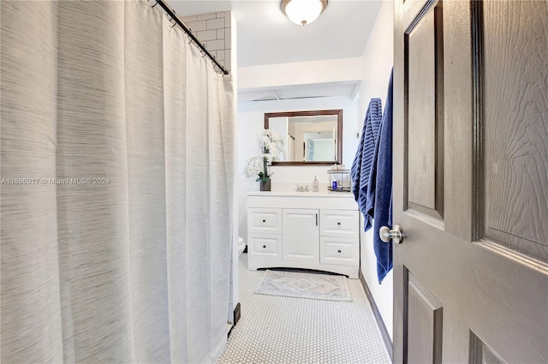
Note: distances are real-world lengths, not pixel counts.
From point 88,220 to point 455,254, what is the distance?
94 cm

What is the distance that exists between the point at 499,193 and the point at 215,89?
4.62 feet

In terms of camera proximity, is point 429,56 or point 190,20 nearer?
point 429,56

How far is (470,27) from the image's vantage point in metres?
0.49

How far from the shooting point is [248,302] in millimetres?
2021

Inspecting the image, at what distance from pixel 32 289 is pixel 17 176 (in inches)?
9.6

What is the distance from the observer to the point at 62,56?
1.93ft

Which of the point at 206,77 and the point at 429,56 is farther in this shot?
the point at 206,77

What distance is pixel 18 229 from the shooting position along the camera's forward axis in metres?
0.49

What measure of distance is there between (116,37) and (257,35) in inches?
63.5

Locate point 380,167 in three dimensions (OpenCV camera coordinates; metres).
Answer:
(0.52, -0.07, 1.13)

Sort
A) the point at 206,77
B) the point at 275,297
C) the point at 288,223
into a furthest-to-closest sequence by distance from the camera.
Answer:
the point at 288,223 > the point at 275,297 > the point at 206,77

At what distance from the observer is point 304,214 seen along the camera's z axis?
2574mm

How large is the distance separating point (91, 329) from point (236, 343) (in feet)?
3.71

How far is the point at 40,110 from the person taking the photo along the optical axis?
0.53 m

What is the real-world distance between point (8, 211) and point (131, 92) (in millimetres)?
496

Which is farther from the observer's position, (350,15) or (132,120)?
(350,15)

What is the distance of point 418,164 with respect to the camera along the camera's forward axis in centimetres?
73

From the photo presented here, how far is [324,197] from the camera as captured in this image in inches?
99.4

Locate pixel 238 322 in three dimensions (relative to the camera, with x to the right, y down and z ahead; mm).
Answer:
(-267, 1055, 1744)

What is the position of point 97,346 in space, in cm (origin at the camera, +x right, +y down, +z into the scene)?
(-50, 46, 65)

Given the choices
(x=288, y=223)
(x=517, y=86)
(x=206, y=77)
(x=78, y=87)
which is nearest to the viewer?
(x=517, y=86)

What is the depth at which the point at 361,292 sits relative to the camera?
2166mm
